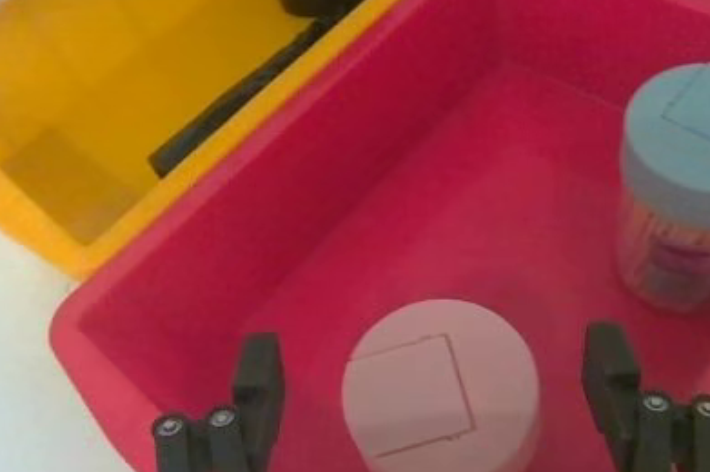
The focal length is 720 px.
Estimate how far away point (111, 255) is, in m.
0.241
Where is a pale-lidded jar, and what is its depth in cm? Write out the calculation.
Position in the image: (438, 400)
Endpoints: (342, 397), (538, 397)
Size in the image = 538 − 342 = 196 px
Physical size ≈ 4.9 cm
Depth = focal length × physical size ÷ size in the image = 720 × 4.9 ÷ 196 = 18.0 cm
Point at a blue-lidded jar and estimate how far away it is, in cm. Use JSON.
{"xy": [709, 169], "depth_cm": 20.3}
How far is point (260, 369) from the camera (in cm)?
16.0
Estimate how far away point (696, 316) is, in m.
0.262
